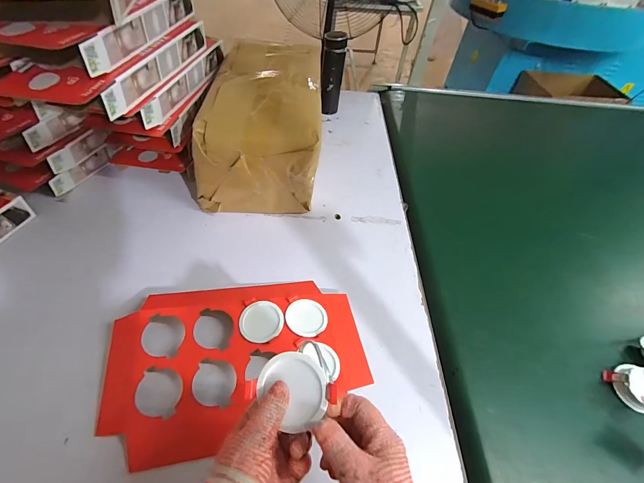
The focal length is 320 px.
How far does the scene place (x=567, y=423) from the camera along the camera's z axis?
51.7 centimetres

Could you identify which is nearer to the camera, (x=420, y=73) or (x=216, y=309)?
(x=216, y=309)

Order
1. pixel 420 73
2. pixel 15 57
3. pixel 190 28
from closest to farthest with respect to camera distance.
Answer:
pixel 15 57 < pixel 190 28 < pixel 420 73

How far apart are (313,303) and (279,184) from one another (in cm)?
26.1

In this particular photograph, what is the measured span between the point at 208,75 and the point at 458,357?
827 mm

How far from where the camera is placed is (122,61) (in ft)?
1.722

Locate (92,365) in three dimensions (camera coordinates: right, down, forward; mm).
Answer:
(-421, 228, 568)

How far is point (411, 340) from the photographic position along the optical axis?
57.5cm

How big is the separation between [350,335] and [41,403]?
0.521 meters

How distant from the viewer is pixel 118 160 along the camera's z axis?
75.3cm

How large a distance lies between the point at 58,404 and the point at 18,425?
0.170 feet

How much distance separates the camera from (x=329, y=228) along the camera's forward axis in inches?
28.94

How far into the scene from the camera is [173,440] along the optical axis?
430mm

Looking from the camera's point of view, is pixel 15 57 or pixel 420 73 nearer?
pixel 15 57

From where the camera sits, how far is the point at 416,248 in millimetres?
726

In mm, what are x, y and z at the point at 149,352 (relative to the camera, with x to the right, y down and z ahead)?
(-268, 173, 483)

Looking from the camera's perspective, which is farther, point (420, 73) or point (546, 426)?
point (420, 73)

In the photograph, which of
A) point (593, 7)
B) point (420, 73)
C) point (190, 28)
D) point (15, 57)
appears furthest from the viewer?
point (593, 7)

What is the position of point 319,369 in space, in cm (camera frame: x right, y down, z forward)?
(-0.3, 12.9, 31.9)

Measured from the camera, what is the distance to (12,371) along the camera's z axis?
485 millimetres

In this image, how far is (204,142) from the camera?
59.4cm

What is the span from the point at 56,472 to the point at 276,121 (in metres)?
0.703

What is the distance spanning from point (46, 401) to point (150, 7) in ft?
2.340
